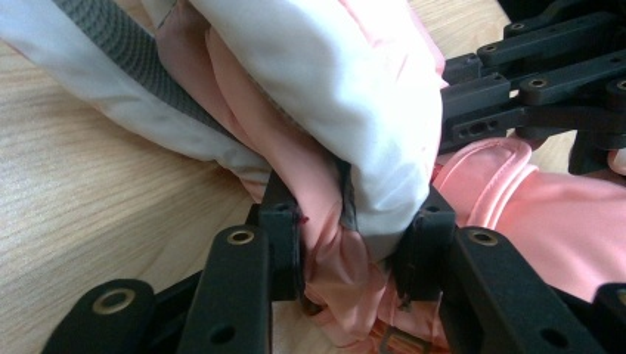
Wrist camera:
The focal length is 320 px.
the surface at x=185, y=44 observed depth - 3.1 in
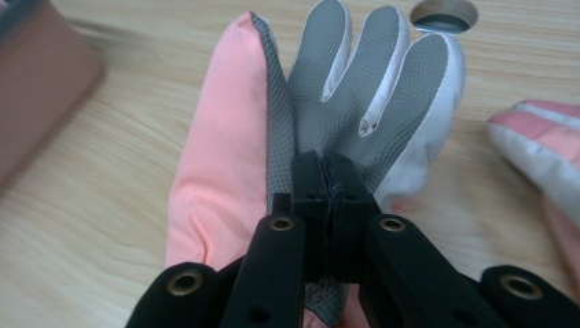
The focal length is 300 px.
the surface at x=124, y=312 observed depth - 7.0 in
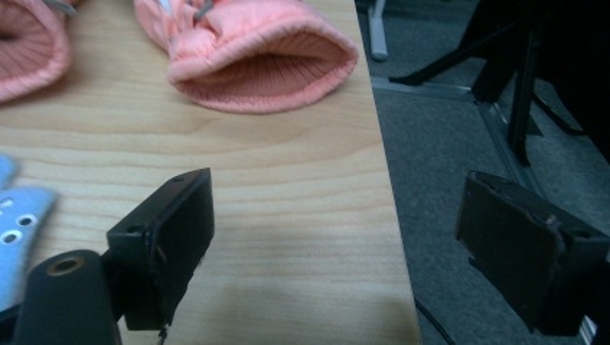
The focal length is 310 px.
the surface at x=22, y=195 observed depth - 4.8 in
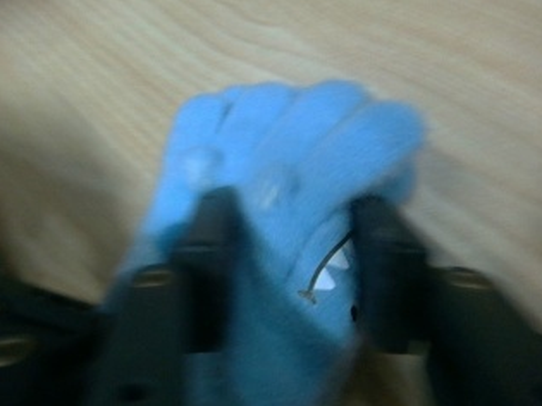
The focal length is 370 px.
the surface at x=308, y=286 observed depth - 3.4 in
